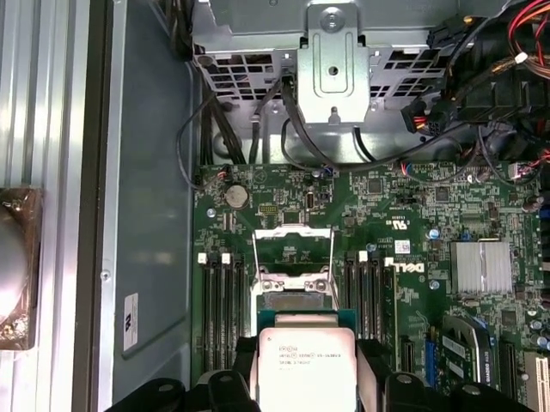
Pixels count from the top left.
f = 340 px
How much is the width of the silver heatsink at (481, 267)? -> 4.7 cm
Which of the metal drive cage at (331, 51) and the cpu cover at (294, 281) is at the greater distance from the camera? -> the cpu cover
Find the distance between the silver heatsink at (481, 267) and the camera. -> 28.0 cm
